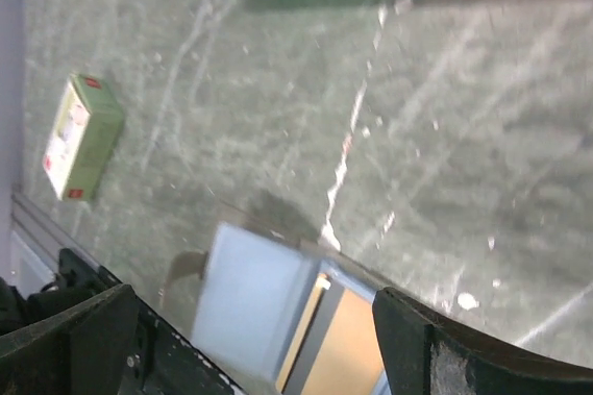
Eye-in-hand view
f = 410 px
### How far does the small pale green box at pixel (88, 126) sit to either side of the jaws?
left: 157 mm

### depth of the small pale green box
355 mm

